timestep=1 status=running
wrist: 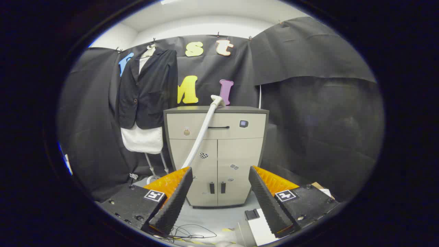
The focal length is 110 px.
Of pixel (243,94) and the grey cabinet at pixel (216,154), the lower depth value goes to the grey cabinet at pixel (216,154).
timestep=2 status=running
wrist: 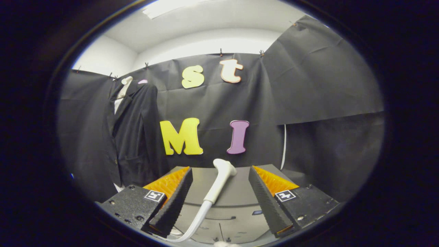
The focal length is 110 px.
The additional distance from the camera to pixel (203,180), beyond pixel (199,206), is 19cm.
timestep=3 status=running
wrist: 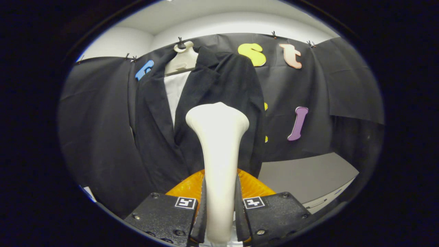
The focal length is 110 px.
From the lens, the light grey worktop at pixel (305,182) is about 27cm away.
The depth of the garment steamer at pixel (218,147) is 12cm.
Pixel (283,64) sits 60cm from the camera.
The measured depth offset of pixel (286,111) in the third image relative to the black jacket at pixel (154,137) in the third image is 41cm.
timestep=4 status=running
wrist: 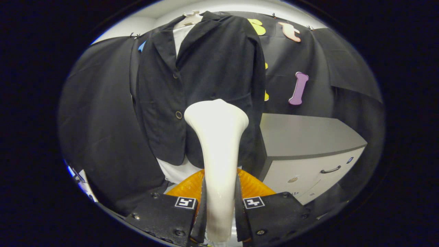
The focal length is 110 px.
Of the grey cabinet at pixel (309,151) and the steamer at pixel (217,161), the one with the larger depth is the grey cabinet.
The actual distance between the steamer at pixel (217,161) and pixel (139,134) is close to 99cm.
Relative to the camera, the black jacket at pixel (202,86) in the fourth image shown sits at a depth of 25cm.
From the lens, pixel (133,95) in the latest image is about 66cm away.
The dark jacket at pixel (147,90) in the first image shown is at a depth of 52cm.
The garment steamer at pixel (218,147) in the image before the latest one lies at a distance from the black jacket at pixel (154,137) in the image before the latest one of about 24cm.
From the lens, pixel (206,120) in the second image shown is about 83cm away.
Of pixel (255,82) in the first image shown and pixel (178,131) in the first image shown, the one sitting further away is pixel (255,82) in the first image shown.
